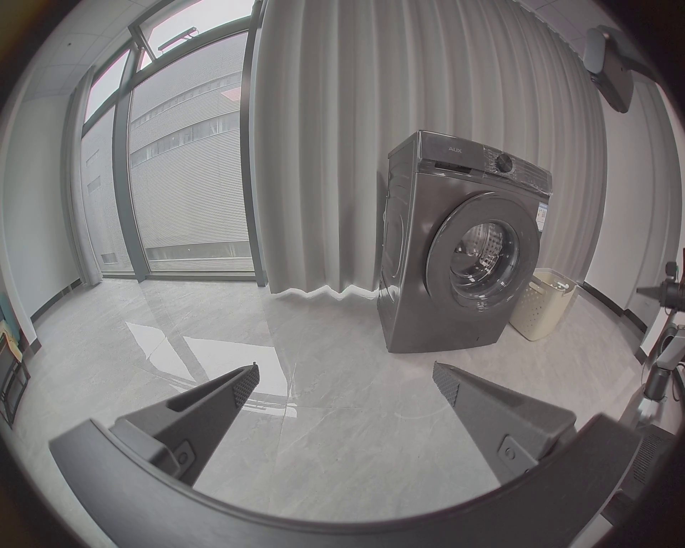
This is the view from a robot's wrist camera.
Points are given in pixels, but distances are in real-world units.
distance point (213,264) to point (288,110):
133.3 centimeters
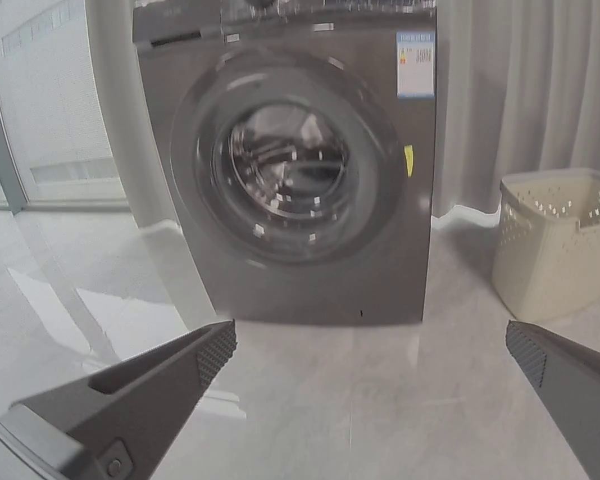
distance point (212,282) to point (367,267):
41.8 centimeters
